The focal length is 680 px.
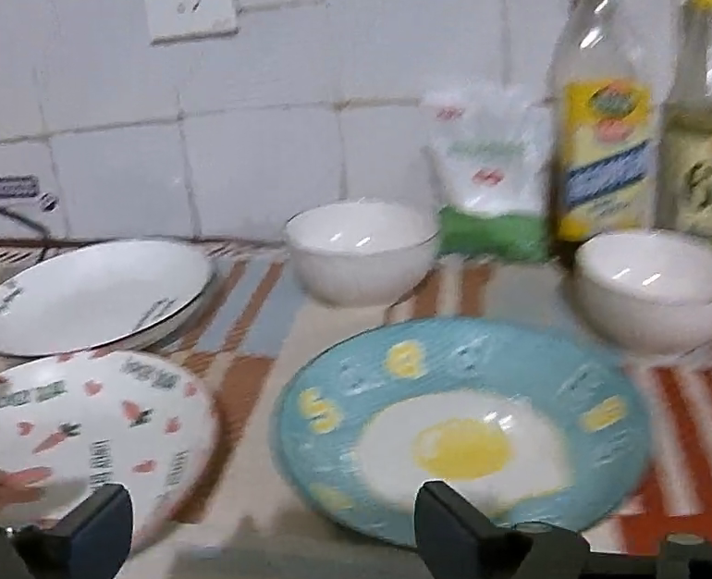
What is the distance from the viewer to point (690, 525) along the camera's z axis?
30.4cm

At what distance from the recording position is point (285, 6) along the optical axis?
1.870 ft

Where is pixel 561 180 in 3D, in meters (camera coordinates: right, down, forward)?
(0.170, -0.090, 0.546)

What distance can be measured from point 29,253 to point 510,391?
0.532 metres

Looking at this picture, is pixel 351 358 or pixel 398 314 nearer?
pixel 351 358

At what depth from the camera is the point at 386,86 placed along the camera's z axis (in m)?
0.590

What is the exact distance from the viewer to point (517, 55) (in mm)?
560

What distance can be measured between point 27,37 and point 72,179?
0.161 m

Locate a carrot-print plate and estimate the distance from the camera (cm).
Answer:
(50, 451), 37.6 cm

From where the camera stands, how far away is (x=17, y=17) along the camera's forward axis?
599 millimetres

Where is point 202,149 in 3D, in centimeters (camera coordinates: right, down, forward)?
(-14.4, -13.6, 64.1)

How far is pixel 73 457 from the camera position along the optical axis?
0.372 meters

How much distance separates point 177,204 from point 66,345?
222 millimetres

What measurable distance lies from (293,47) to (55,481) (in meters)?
0.415

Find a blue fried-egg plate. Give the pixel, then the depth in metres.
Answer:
[466,433], 0.374 metres

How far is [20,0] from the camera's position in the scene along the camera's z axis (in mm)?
590

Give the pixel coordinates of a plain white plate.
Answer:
(96, 294)

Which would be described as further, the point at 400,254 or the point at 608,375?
the point at 400,254

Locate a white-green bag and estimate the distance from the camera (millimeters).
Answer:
[489,183], 573 millimeters

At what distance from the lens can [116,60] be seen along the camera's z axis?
0.611 m
